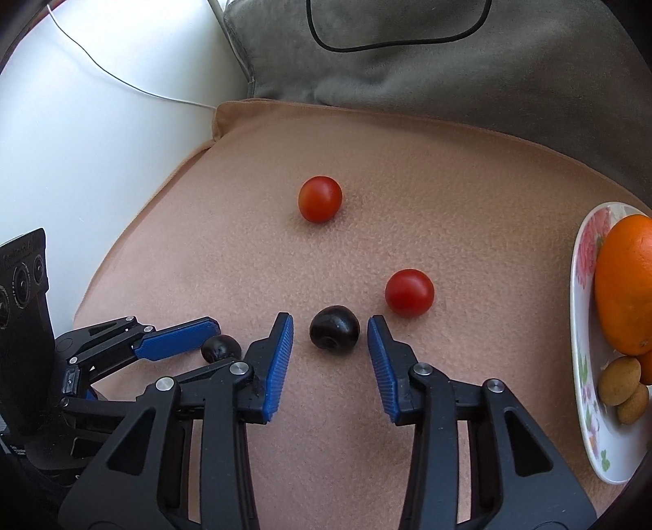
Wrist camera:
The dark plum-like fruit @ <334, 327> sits 0.115 metres from the camera.
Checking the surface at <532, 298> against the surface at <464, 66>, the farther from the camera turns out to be the surface at <464, 66>.
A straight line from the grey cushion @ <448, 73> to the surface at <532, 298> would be 0.171 metres long.
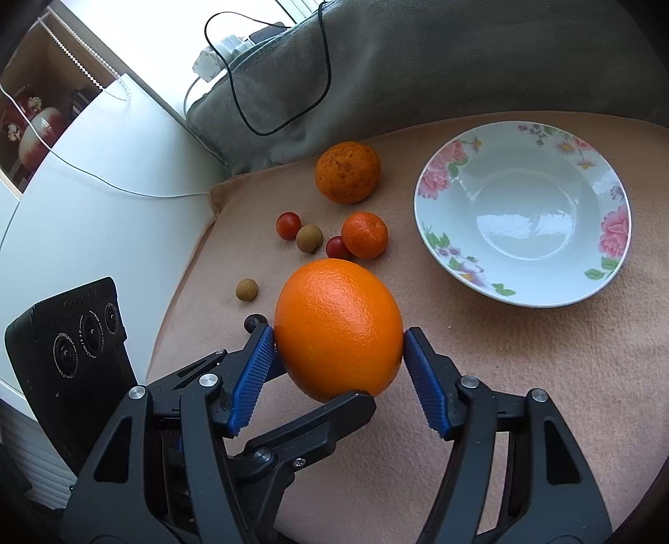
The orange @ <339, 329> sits 0.098 metres from the camera.
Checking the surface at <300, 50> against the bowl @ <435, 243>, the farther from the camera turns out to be the surface at <300, 50>.
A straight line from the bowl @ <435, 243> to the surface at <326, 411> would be 0.128 metres long.
